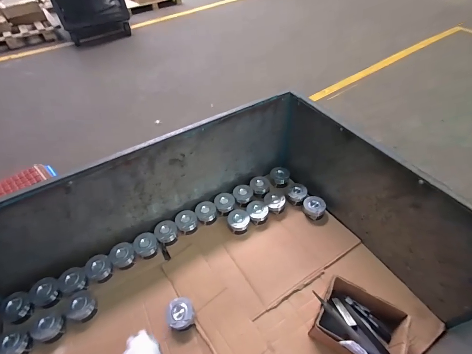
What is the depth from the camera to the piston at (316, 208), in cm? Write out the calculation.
Opposite edges: (314, 196), (314, 220)
Real size parallel to the image plane ~ 8.9 cm
Size in the image = 220 - 196 = 24 px
Focal length ~ 260 px
Distance = focal length * real size / size in the image = 260 * 8.9 / 24 = 96.4 cm
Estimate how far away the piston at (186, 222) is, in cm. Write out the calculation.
Opposite edges: (186, 210), (186, 234)
Real size parallel to the image plane ~ 8.6 cm
Size in the image = 234 - 210 = 24 px
Distance = focal length * real size / size in the image = 260 * 8.6 / 24 = 93.2 cm
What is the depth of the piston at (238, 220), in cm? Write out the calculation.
Opposite edges: (238, 208), (238, 234)
Real size parallel to the image plane ~ 8.9 cm
Size in the image = 234 - 208 = 26 px
Distance = focal length * real size / size in the image = 260 * 8.9 / 26 = 89.0 cm
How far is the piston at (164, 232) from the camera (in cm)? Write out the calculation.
Opposite edges: (166, 220), (166, 245)
Real size parallel to the image plane ~ 8.6 cm
Size in the image = 245 - 220 = 25 px
Distance = focal length * real size / size in the image = 260 * 8.6 / 25 = 89.4 cm
